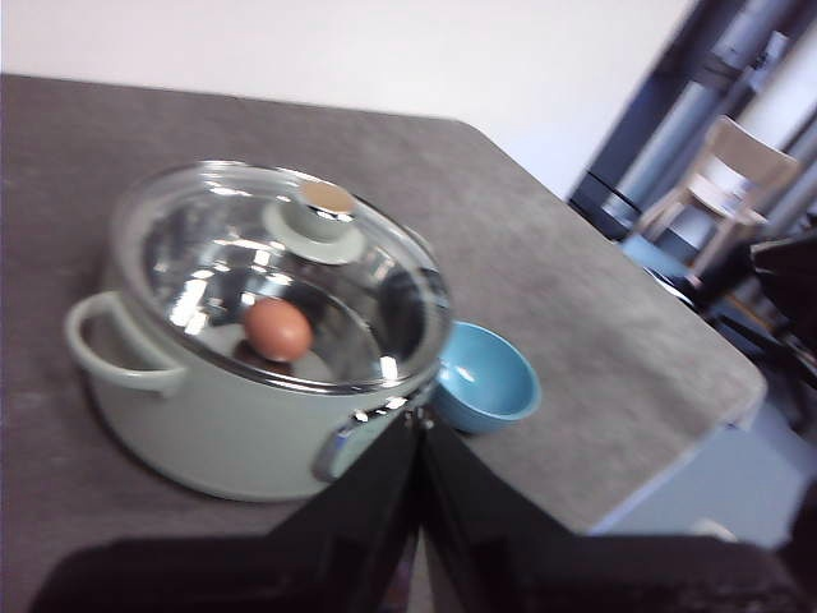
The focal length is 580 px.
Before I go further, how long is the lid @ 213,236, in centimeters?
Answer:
23 cm
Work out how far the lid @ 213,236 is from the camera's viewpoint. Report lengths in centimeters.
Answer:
45 cm
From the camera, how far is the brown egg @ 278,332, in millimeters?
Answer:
426 mm
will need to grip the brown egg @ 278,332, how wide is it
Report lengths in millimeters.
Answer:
51 mm
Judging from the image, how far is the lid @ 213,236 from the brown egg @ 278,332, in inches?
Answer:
4 in
